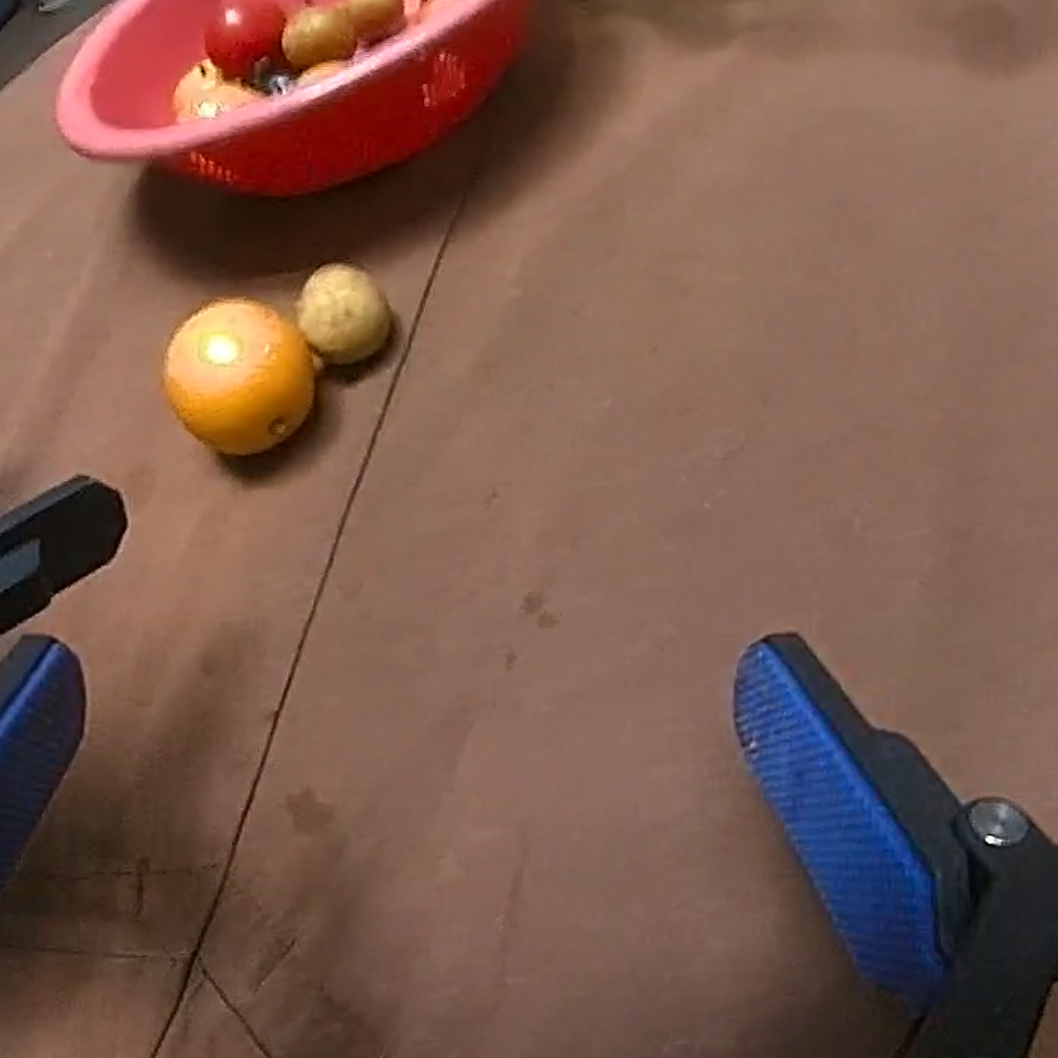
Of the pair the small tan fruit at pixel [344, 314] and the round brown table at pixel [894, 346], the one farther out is the small tan fruit.
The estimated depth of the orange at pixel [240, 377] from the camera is 200 mm.
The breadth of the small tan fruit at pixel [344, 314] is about 23 mm.
